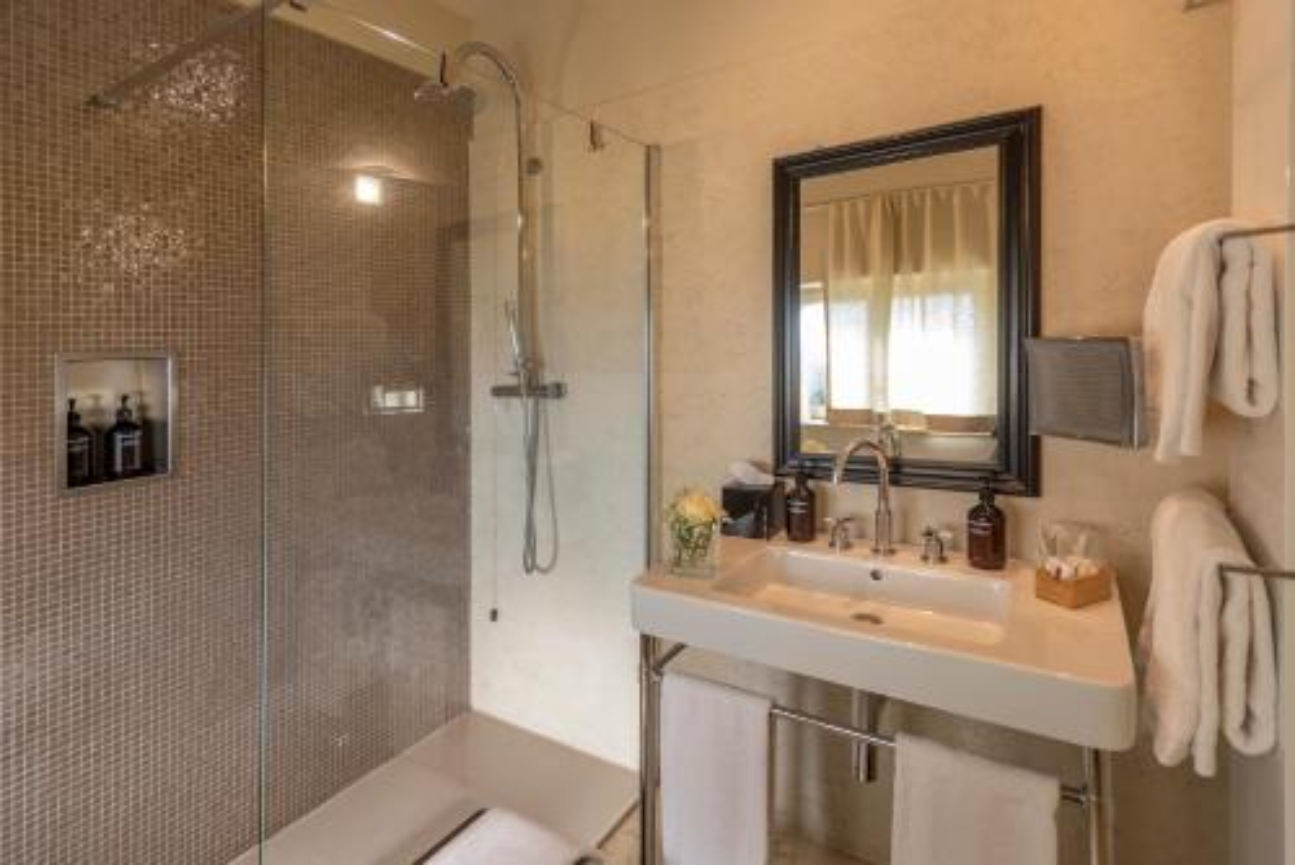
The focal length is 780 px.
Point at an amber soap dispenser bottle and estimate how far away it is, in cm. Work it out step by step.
Pixel: (988, 532)
Edge pixels: (985, 485), (988, 568)
Span in the image = √((988 − 985)² + (568 − 485)²) = 83 px
Actual span ≈ 17.0 cm
Depth = focal length × actual span / span in the image = 780 × 17.0 / 83 = 159.8 cm
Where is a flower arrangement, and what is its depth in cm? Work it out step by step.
Pixel: (692, 532)
Edge pixels: (692, 576), (695, 490)
Span in the image = √((695 − 692)² + (576 − 490)²) = 86 px
Actual span ≈ 17.7 cm
Depth = focal length × actual span / span in the image = 780 × 17.7 / 86 = 160.5 cm
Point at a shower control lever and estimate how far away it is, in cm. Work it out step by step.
Pixel: (529, 389)
Edge pixels: (490, 392), (565, 389)
Span in the image = √((565 − 490)² + (392 − 389)²) = 75 px
Actual span ≈ 22.0 cm
Depth = focal length × actual span / span in the image = 780 × 22.0 / 75 = 228.8 cm
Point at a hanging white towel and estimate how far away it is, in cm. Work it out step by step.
Pixel: (1205, 638)
Edge pixels: (1192, 490), (1216, 770)
Span in the image = √((1216 − 1192)² + (770 − 490)²) = 281 px
Actual span ≈ 41.3 cm
Depth = focal length × actual span / span in the image = 780 × 41.3 / 281 = 114.6 cm
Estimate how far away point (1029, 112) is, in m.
1.600
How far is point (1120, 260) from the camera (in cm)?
153.7
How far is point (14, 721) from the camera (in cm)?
160.0
